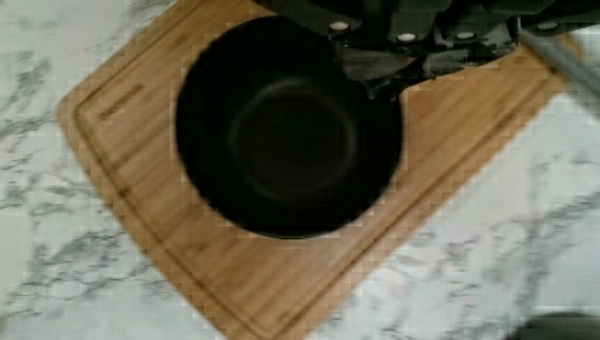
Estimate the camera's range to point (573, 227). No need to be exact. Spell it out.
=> Thirty-eight centimetres
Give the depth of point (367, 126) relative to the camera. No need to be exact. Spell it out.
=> Thirty-seven centimetres
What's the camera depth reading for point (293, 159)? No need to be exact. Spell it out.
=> Thirty-eight centimetres
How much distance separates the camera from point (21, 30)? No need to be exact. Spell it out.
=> Forty-three centimetres
